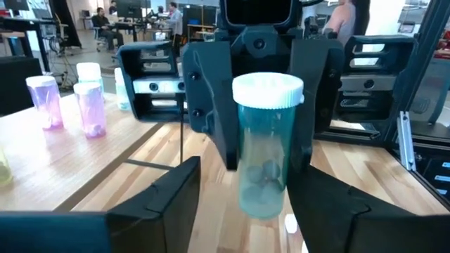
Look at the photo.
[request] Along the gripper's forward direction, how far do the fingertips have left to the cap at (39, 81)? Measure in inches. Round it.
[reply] 6 inches
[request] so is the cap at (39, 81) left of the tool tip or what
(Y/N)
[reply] Y
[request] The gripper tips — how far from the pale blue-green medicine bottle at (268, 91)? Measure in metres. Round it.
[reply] 0.04 metres
